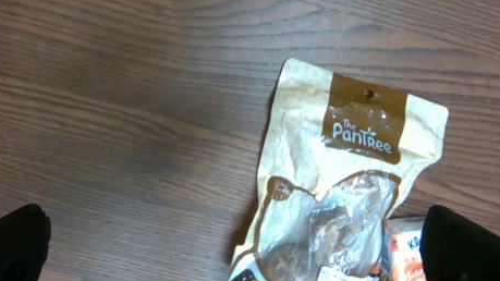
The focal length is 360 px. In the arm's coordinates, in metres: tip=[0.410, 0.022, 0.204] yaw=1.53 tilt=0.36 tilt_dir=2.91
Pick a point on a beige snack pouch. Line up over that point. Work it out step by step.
Beige snack pouch: at (355, 135)
Where the gripper would land: (212, 114)
Offset right in the image ≈ 0.117 m
Offset up in the image ≈ -0.013 m
Image right, in the arm's axes = (cos(yaw), sin(yaw)) = (cos(1.53), sin(1.53)) = (0.041, 0.999)
Image up, in the arm's axes = (-sin(yaw), cos(yaw)) = (-0.999, 0.041)
Move = offset right × image right + offset up × image up = 0.117 × (0.041, 0.999) + (-0.013) × (-0.999, 0.041) = (0.018, 0.116) m
Goal = tip + move = (0.410, 0.022) + (0.018, 0.116) = (0.428, 0.138) m
Length of the move = √(0.018² + 0.116²) = 0.117 m
Lined up before the move (within 0.02 m)? 0.117 ≥ 0.02, so no
